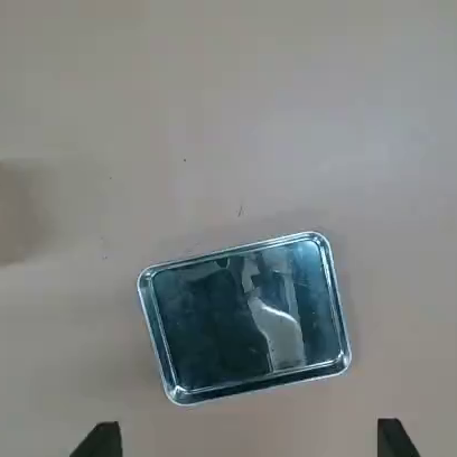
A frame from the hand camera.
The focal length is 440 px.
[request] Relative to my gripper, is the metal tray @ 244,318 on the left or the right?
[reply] Left.
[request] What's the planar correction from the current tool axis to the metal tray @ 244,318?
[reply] 3.8 centimeters left / 6.3 centimeters down.
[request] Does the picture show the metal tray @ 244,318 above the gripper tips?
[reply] Yes.
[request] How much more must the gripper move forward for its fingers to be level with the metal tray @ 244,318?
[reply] About 44.1 centimeters.
